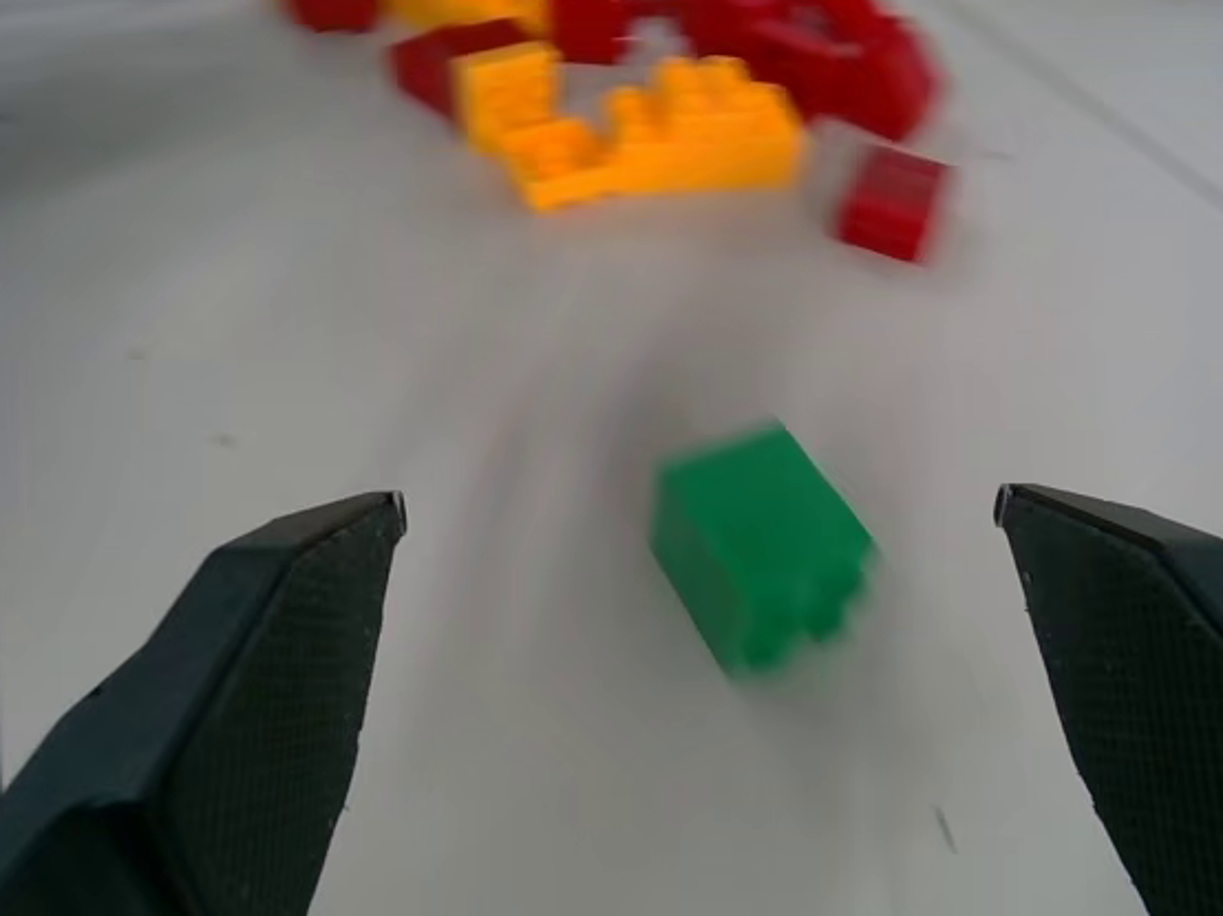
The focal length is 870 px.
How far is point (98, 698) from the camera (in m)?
0.06
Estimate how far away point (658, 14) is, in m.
0.34
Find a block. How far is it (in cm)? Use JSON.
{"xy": [762, 548], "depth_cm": 16.8}
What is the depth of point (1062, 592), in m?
0.09
